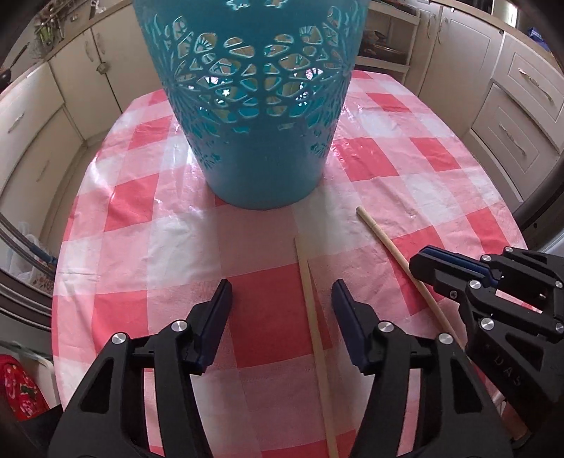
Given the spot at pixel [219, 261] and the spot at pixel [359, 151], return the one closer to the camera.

spot at pixel [219, 261]

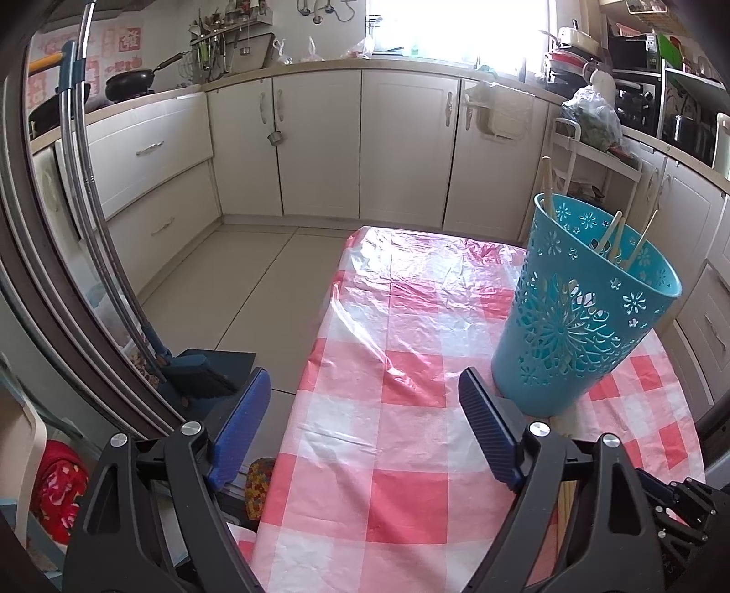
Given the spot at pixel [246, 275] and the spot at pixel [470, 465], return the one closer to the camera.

spot at pixel [470, 465]

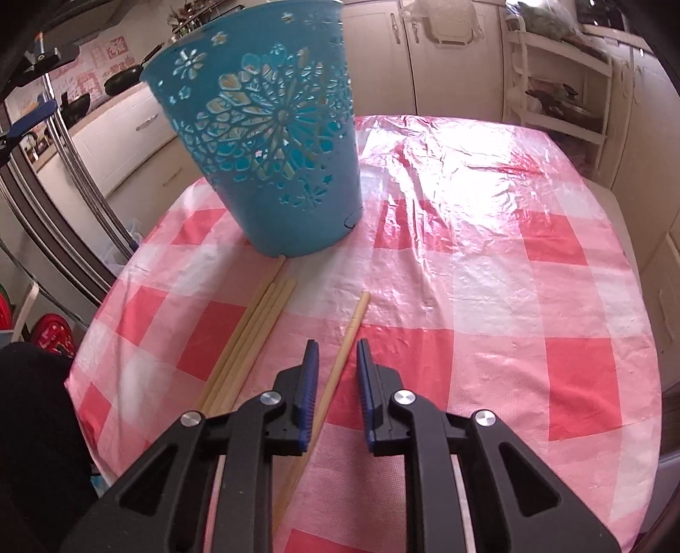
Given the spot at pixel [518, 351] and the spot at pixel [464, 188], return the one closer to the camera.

spot at pixel [518, 351]

